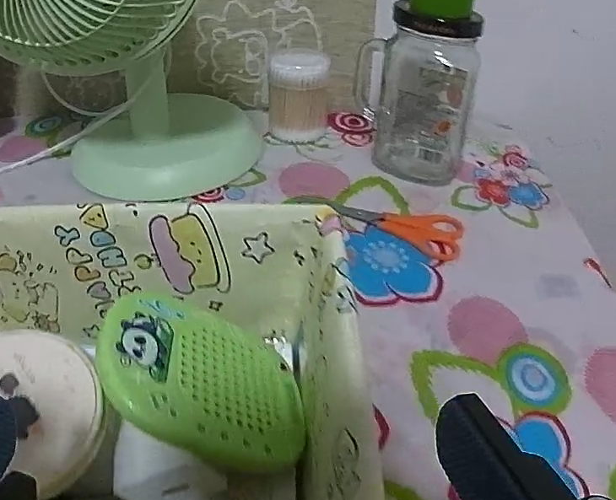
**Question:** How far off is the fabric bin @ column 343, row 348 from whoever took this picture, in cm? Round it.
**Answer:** It's 17cm away.

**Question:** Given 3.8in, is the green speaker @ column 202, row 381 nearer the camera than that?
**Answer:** No.

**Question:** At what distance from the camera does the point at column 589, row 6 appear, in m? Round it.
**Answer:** Maybe 0.47m.

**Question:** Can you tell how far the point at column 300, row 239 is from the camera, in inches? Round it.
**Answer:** Looks like 9in.

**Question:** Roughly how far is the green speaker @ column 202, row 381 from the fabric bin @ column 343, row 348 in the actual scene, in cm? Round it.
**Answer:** It comes to 6cm.

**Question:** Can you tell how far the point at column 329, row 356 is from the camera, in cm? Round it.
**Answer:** Maybe 17cm.

